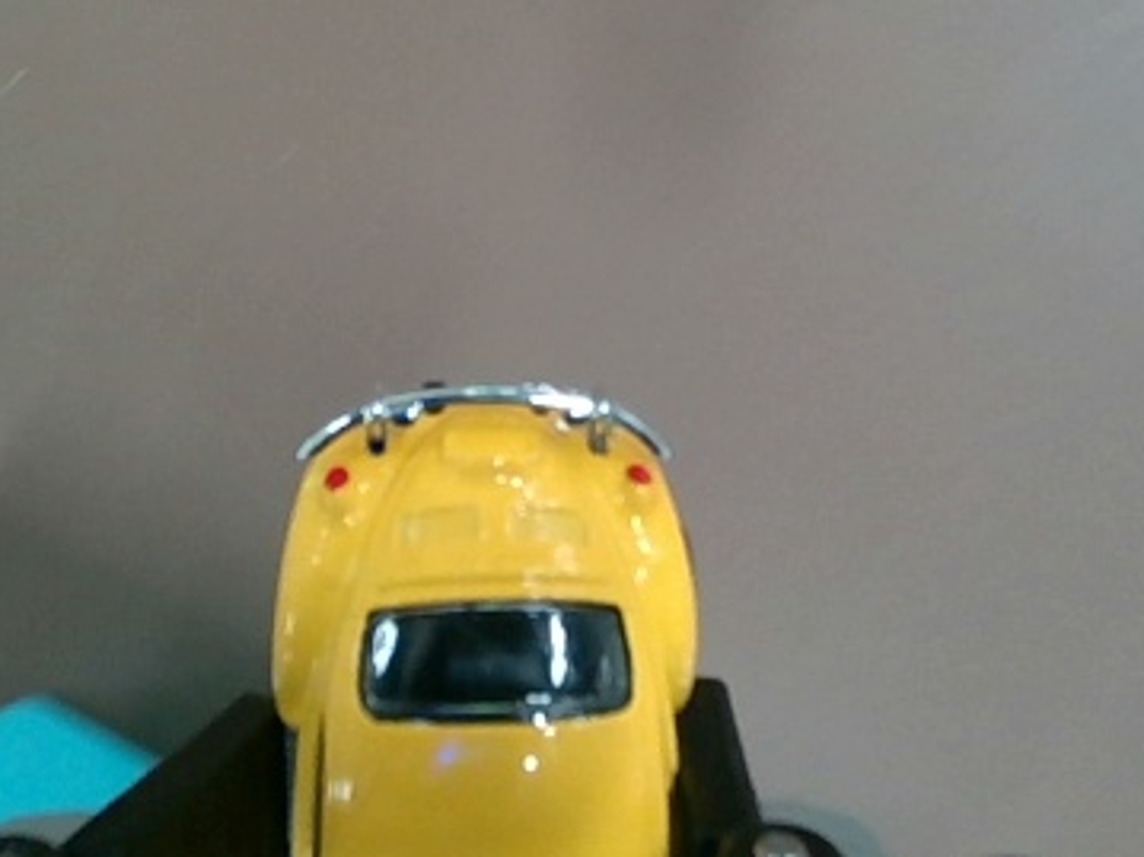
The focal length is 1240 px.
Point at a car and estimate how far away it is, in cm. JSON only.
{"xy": [485, 581], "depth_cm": 12.5}
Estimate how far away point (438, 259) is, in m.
0.38
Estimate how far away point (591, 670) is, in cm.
12.3
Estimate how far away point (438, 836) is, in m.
0.12
